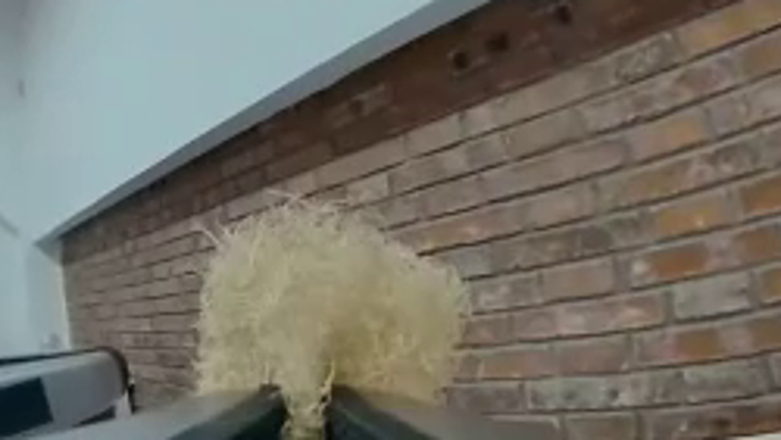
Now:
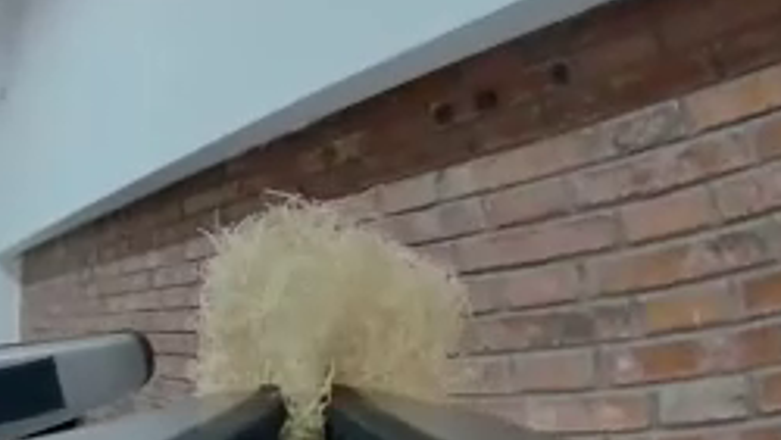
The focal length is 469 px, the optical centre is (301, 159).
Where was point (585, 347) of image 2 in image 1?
[604, 257]
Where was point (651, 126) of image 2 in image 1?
[648, 57]
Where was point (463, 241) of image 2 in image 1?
[488, 173]
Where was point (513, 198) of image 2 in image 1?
[530, 130]
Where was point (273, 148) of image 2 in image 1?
[302, 108]
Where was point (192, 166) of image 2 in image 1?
[227, 132]
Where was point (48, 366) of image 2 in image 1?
moved
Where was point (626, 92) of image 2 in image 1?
[624, 27]
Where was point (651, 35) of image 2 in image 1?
out of view
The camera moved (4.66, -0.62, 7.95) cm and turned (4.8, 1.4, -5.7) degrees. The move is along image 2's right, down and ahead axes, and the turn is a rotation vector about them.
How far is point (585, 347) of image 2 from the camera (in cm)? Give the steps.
In image 1: (604, 257)
Lens distortion: too large to triangulate
Depth by eye: about 55.2 cm
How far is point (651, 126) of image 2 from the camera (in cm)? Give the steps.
In image 1: (648, 57)
Lens distortion: too large to triangulate
Depth by eye: about 54.8 cm
